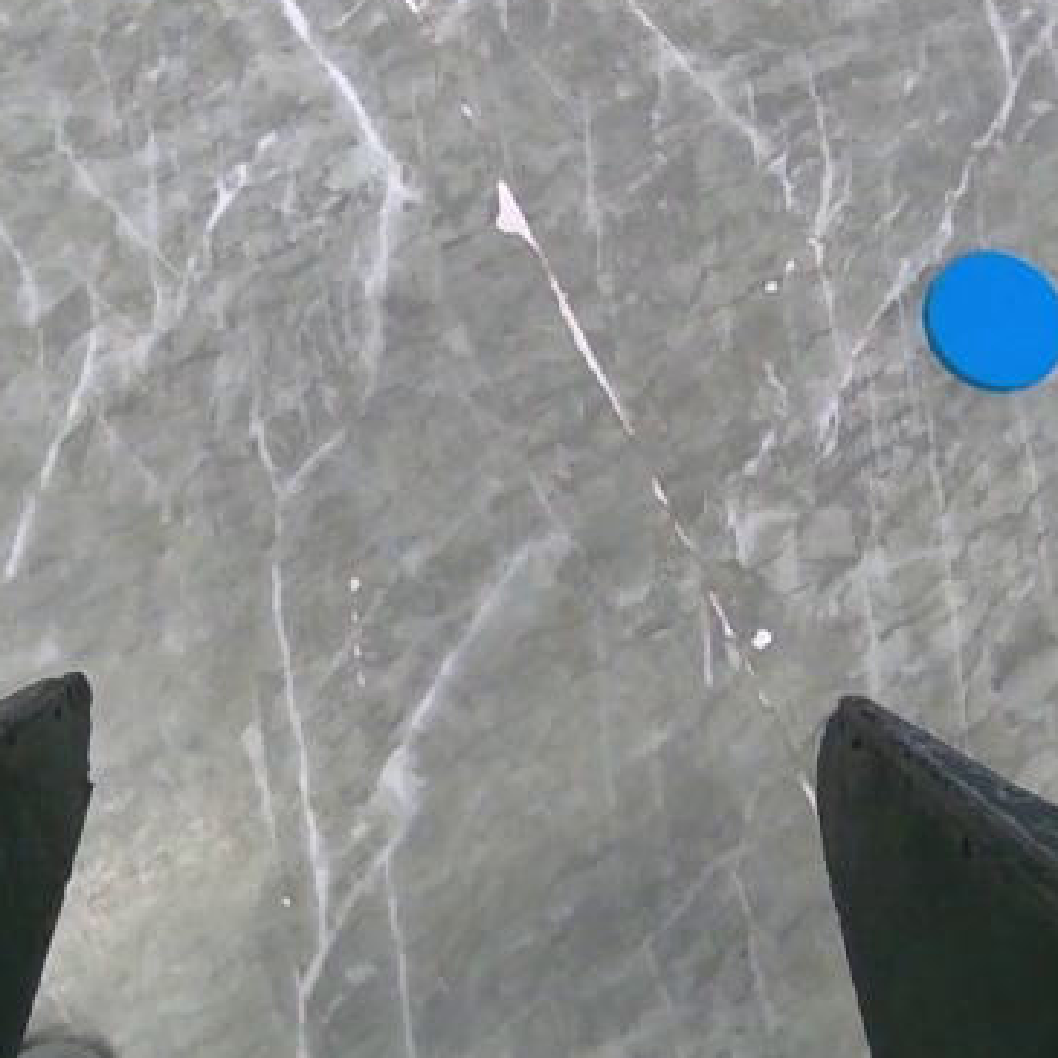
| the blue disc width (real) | 0.05 m |
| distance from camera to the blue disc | 0.43 m |
